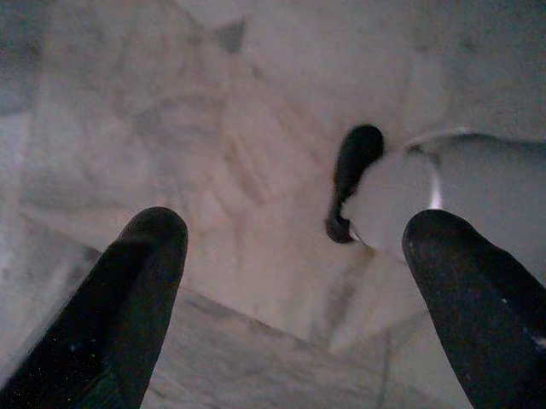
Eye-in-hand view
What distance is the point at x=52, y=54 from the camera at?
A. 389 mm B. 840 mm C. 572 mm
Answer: C.
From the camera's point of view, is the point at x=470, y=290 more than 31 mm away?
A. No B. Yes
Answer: B.
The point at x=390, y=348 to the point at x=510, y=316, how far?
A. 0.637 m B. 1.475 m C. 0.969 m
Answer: A.
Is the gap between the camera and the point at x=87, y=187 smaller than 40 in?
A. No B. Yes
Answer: B.
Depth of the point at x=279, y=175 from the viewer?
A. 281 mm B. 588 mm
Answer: B.
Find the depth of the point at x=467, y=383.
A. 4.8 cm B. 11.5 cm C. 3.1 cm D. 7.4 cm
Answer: D.
